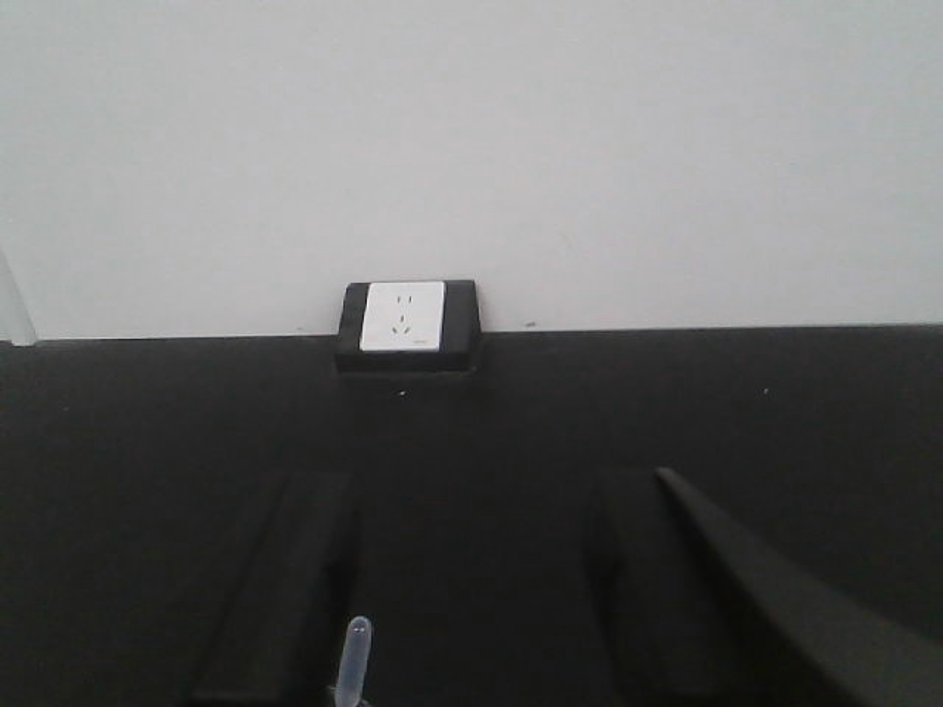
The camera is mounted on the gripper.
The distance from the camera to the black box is 74.7 centimetres.
